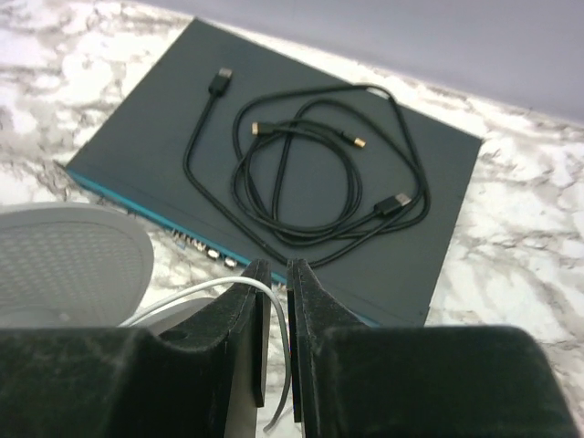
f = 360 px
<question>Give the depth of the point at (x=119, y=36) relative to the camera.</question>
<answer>0.553 m</answer>
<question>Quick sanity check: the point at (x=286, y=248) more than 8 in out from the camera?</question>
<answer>yep</answer>
